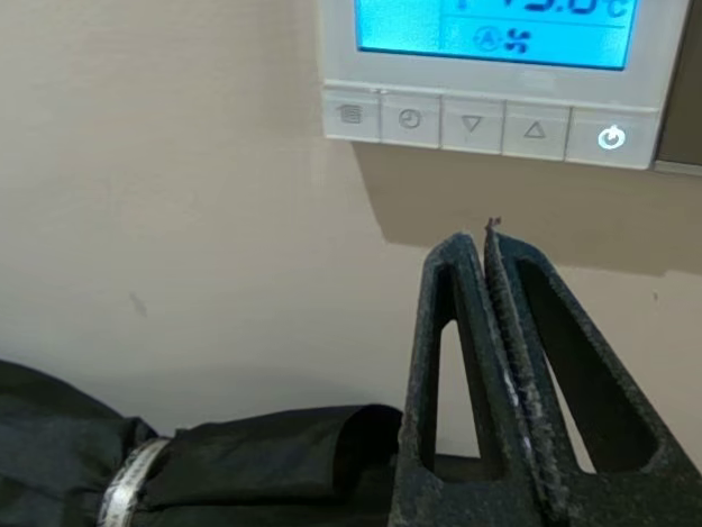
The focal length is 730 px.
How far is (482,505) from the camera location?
0.255 feet

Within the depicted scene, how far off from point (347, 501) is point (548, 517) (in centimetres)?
16.8

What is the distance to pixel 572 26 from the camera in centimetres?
16.4

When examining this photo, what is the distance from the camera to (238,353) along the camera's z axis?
28.9 cm

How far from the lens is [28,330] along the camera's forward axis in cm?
31.4

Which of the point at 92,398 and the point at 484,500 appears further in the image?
the point at 92,398

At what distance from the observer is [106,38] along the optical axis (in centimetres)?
21.9

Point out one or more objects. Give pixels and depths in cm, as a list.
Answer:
- control panel (678,18): 15.5 cm

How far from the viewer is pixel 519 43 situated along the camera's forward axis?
17.0cm

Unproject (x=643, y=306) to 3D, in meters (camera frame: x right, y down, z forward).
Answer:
(0.092, 0.013, 0.223)

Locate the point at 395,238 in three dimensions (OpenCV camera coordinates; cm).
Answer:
(1.5, -0.8, 23.5)

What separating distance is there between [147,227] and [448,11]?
13.9 centimetres

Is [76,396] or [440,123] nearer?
[440,123]

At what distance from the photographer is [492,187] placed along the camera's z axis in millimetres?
214

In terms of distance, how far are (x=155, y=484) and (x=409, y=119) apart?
0.528ft

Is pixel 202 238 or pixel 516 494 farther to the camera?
pixel 202 238

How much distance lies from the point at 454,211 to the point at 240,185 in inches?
2.76

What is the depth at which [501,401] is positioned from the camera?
0.298ft
